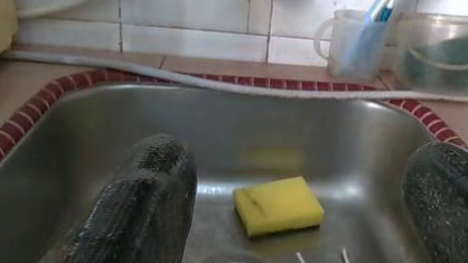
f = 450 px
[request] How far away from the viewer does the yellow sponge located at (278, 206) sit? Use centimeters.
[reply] I'd estimate 53.9 cm.
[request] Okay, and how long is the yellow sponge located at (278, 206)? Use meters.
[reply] It's about 0.100 m long.
